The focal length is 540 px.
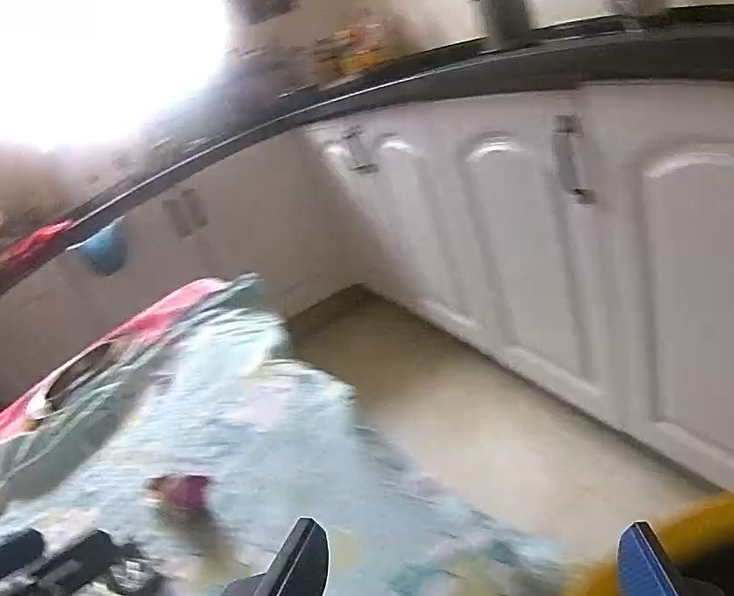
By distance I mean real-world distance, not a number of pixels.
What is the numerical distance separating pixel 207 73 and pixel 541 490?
197.6 cm

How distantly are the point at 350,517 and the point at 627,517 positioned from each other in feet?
2.43

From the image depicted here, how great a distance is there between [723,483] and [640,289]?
1.072 ft

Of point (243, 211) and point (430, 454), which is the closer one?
point (430, 454)

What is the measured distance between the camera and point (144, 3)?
188.8 centimetres

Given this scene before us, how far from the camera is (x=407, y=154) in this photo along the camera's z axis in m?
1.12

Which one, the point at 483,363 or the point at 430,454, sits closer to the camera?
the point at 430,454

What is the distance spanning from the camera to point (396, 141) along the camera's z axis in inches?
45.31

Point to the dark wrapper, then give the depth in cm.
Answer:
(131, 594), 26.1 cm

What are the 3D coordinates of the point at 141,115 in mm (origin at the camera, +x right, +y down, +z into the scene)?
(-936, -766, 1991)

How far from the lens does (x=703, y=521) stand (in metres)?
0.24

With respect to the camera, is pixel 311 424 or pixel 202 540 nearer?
pixel 202 540

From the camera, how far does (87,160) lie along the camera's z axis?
1.96 meters

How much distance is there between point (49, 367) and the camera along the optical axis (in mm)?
1537

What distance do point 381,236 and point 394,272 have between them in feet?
0.38

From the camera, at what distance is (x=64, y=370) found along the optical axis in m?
0.72

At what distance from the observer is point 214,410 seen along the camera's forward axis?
17.69 inches

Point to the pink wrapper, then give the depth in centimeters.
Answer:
(184, 493), 32.1 centimeters

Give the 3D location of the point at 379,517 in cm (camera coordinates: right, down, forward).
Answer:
(0.4, 11.9, 27.9)
